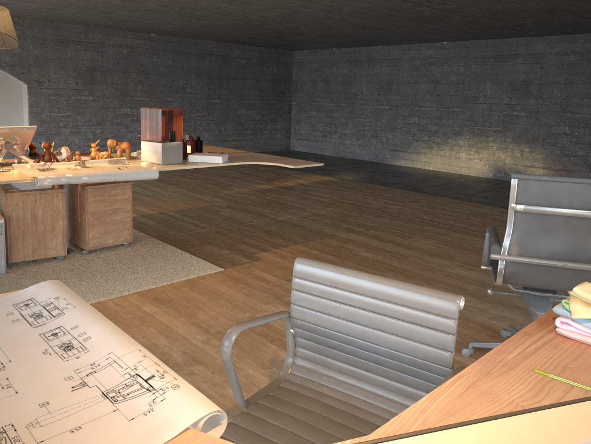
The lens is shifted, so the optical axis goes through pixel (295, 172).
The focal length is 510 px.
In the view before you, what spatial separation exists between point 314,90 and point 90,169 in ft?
31.4

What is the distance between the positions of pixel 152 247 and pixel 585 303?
3.65 meters

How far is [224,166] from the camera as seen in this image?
948cm

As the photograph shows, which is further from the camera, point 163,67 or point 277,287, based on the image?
point 163,67

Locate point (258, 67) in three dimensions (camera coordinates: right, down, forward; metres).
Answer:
(-0.91, -2.59, 12.64)

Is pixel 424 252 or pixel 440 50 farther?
pixel 440 50

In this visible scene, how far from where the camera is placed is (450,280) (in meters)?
3.83

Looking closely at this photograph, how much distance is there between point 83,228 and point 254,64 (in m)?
9.02

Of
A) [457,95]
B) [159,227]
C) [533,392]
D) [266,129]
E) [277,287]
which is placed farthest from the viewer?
[266,129]

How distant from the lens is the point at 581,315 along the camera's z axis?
4.14ft

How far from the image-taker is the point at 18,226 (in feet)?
12.2

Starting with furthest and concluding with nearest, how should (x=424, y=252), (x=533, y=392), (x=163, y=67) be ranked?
(x=163, y=67) → (x=424, y=252) → (x=533, y=392)

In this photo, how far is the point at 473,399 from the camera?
1.02 meters

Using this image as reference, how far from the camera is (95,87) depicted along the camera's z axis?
9917mm

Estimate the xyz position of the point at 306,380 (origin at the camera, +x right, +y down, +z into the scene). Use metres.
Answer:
(0.03, 0.61, 1.49)

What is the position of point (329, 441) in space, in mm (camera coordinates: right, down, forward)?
(83, 651, 1235)

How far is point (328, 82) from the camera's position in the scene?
41.3ft

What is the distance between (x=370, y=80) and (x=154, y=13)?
17.9 ft

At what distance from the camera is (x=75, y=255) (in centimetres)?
409

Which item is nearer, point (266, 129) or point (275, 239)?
point (275, 239)

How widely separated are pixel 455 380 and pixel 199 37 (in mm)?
10588

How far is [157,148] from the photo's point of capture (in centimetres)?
415

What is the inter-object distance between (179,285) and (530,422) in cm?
341
